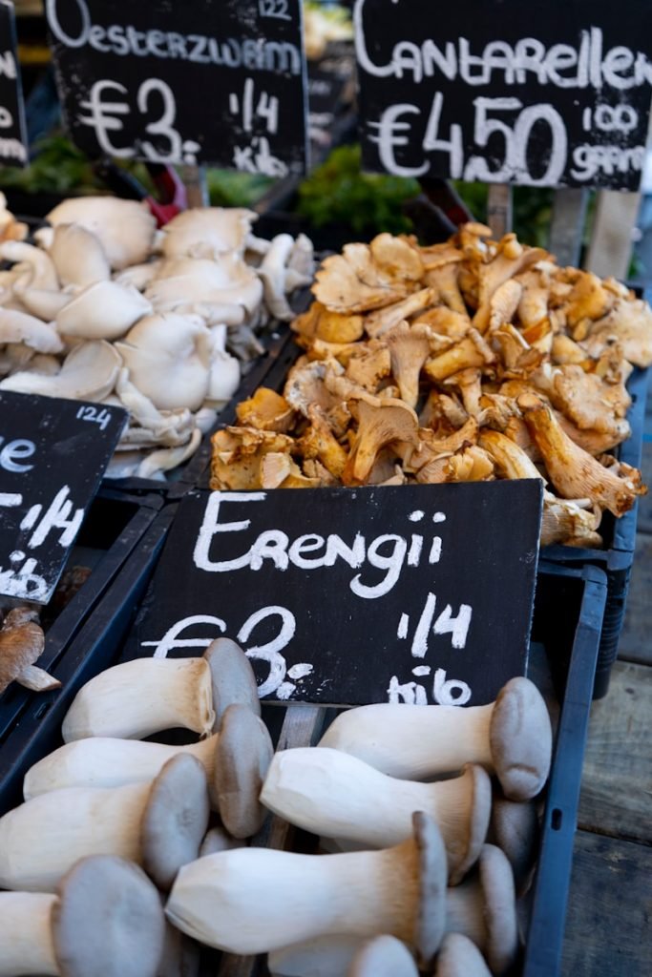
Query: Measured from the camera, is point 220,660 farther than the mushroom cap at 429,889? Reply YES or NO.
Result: YES.
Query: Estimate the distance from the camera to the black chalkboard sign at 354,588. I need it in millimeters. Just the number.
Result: 707
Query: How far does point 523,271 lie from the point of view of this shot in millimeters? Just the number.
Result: 911
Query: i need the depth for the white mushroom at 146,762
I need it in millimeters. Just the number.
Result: 634
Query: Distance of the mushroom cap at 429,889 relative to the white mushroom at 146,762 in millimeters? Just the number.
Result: 161
